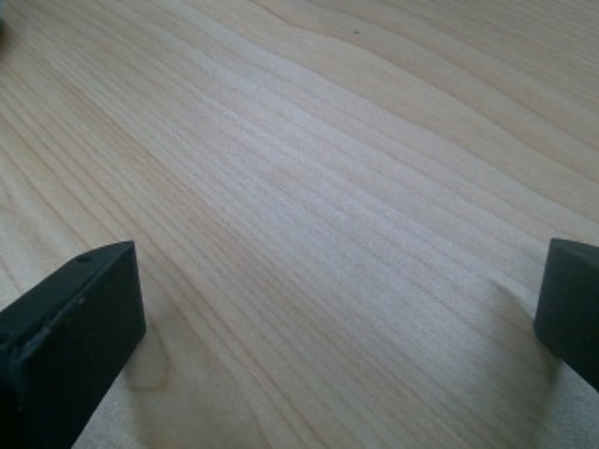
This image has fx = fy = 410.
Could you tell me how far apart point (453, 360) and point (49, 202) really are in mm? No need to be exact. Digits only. 148
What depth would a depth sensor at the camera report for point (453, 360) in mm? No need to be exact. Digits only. 121
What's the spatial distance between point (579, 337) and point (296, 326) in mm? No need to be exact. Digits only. 73
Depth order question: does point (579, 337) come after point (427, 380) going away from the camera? Nope.
